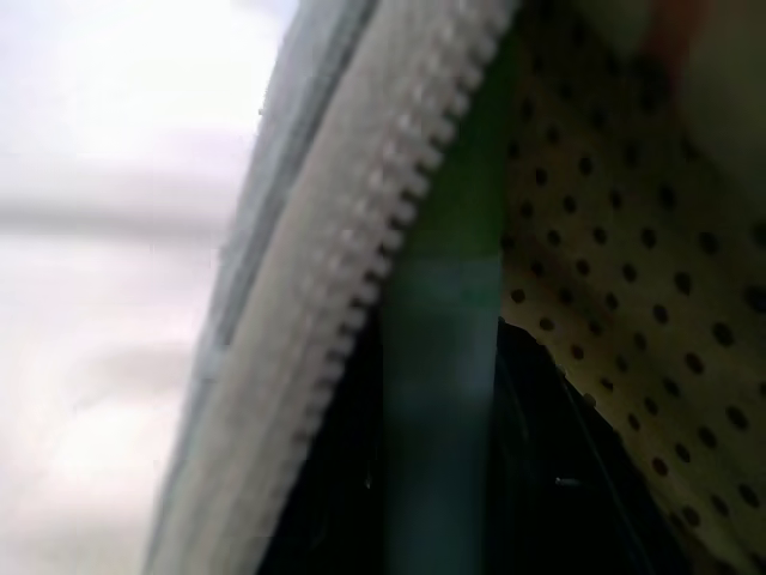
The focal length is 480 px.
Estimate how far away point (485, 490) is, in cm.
7.0
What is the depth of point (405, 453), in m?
0.069
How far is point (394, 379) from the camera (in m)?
0.068
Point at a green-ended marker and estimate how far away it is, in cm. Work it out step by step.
Pixel: (439, 312)
Edge pixels: (383, 301), (499, 309)
Size in the image = √((499 − 383)² + (309 − 301)²) = 116 px
True size ≈ 1.6 cm
Depth = focal length × true size / size in the image = 480 × 1.6 / 116 = 6.6 cm
